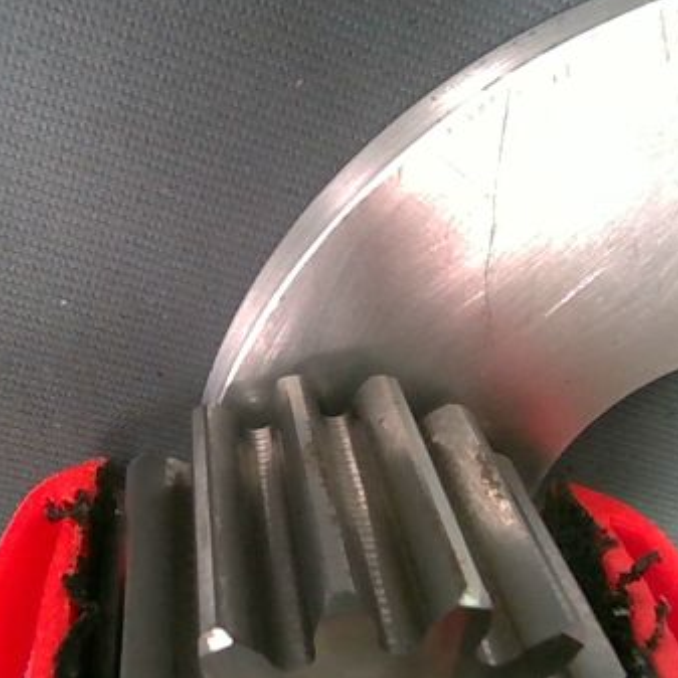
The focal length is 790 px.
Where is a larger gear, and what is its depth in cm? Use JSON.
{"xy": [349, 580], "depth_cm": 6.3}
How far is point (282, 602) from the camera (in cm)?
6.7
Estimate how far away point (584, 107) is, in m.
0.08
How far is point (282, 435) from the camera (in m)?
0.08
